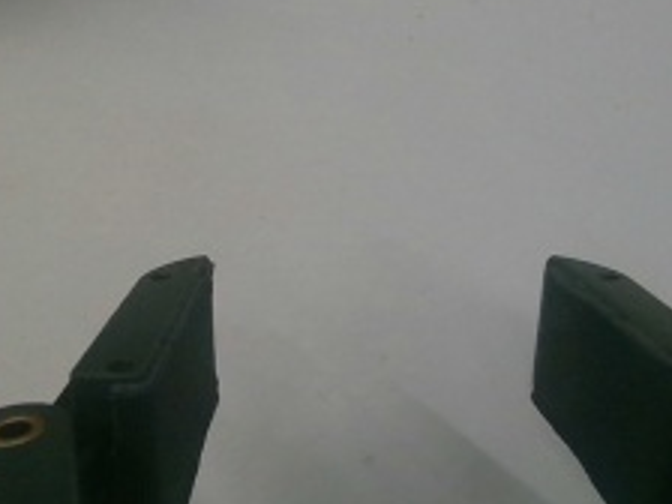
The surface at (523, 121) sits 18.4 cm from the camera.
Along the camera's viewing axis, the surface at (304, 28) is 22.3 cm out.
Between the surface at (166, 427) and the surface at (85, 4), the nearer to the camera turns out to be the surface at (166, 427).
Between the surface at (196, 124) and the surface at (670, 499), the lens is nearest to the surface at (670, 499).
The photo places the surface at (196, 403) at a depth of 8.5 cm.
